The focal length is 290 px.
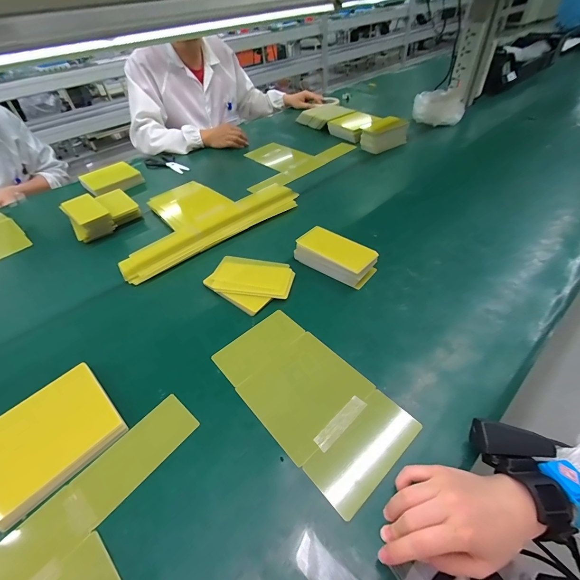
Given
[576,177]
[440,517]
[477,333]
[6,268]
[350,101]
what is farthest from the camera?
[350,101]

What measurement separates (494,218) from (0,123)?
1.57 metres

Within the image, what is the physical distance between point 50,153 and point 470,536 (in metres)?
1.48

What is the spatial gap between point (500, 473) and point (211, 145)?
44.72 inches

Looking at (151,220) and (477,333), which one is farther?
(151,220)

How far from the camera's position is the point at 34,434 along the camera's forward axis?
36.7cm

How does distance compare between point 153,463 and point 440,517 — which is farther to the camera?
point 153,463

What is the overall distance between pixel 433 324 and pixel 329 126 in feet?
2.90

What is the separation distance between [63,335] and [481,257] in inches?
31.02

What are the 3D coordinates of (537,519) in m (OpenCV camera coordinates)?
(0.222, 0.205, 0.263)

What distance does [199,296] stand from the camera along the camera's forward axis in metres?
0.55

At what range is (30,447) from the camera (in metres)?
0.36

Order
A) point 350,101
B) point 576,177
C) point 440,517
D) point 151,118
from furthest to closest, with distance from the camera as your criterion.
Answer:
point 350,101
point 151,118
point 576,177
point 440,517

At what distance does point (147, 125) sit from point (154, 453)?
1060 mm

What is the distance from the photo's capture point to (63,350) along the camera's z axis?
0.51m

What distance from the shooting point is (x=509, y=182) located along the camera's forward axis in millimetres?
860

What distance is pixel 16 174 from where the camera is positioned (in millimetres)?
977

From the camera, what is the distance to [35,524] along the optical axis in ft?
1.02

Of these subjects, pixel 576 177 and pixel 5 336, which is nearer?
pixel 5 336

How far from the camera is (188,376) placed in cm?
42.9

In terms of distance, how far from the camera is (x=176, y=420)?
38.2cm

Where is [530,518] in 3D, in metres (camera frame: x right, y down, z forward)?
(0.218, 0.206, 0.265)

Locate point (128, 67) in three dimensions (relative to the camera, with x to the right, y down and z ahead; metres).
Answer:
(-0.537, -0.738, 0.975)
